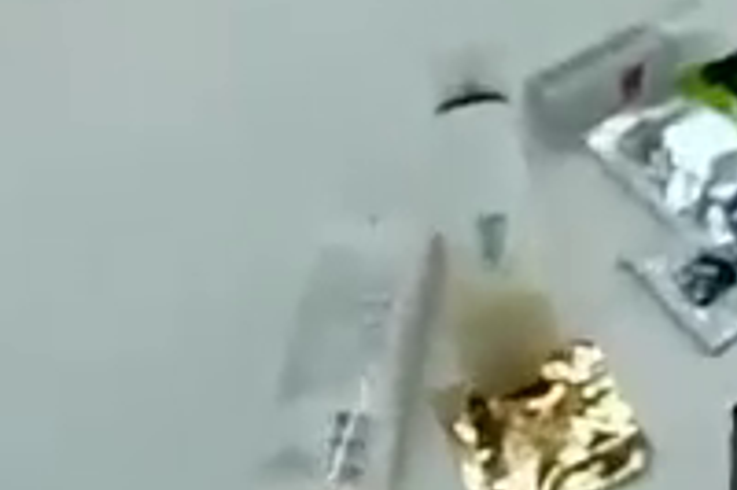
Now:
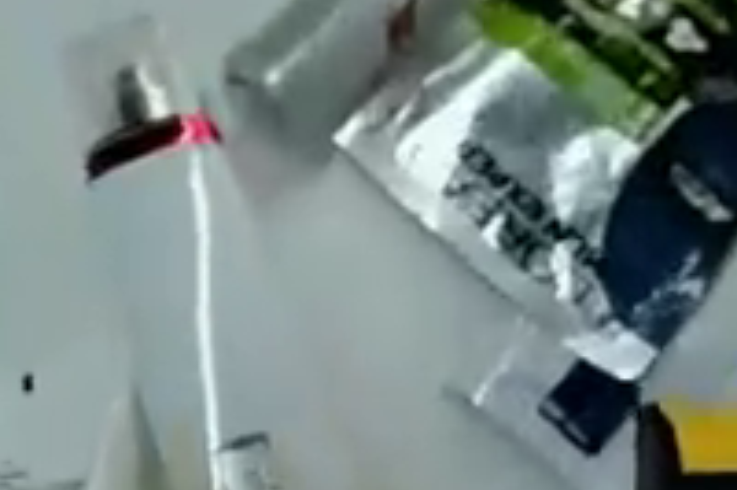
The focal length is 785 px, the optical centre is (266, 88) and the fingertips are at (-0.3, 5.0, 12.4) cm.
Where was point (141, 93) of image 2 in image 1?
[476, 80]
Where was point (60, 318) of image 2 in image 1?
[399, 202]
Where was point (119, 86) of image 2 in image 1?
[464, 73]
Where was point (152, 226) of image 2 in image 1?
[472, 144]
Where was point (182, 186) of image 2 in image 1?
[488, 119]
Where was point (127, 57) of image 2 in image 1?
[470, 61]
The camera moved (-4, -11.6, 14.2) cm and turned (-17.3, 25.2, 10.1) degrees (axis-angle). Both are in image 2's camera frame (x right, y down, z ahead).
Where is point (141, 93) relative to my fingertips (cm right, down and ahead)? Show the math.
Match in image 1: (476, 80)
Lens distortion: small
Without the rotation = (476, 80) rotated by (17.3, -25.2, -10.1) degrees = (98, -173)
Disparity in y = -173 - 93 = -266 px
Pixels from centre = -173 - 88 = -261 px
Depth = (focal length * move down - pixels from centre * move ahead) / disparity = (785 * (-11.6) - (-261) * 14.2) / (-266) = (-9106 - (-3706.2)) / (-266) = -5399.8 / (-266) = 20.3 cm
Right of the camera = (x - centre x) * depth / focal length = (141 - 266) * 20.3 / 785 = -3.2 cm
Down from the camera = (y - centre y) * depth / focal length = (93 - 88) * 20.3 / 785 = 0.1 cm
Offset = (right, down, depth) - fingertips = (-3.2, 0.1, 20.3) - (-0.3, 5.0, 12.4) = (-2.9, -4.9, 7.9) cm
Is that point where the fingertips would close? no
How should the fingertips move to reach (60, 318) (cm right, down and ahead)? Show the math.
Match in image 1: (399, 202)
Lens distortion: large, but it mostly cancels out here
Without the rotation = (399, 202) rotated by (17.3, -25.2, -10.1) degrees = (43, -34)
Disparity in y = -34 - 318 = -352 px
Pixels from centre = -34 - 88 = -122 px
Depth = (focal length * move down - pixels from centre * move ahead) / disparity = (785 * (-11.6) - (-122) * 14.2) / (-352) = (-9106 - (-1732.4)) / (-352) = -7373.6 / (-352) = 20.9 cm
Right of the camera ≈ -5.8 cm
Down from the camera ≈ 6.5 cm
Offset = (right, down, depth) - fingertips = (-5.8, 6.5, 20.9) - (-0.3, 5.0, 12.4) = (-5.5, 1.5, 8.5) cm
Is that point where the fingertips would close? no
